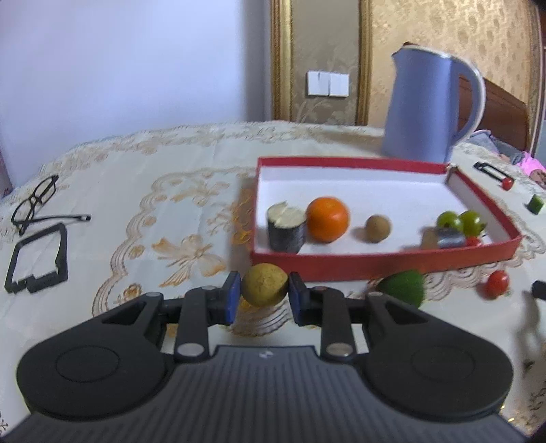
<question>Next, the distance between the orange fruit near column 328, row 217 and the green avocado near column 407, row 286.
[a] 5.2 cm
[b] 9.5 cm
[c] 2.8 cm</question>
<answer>b</answer>
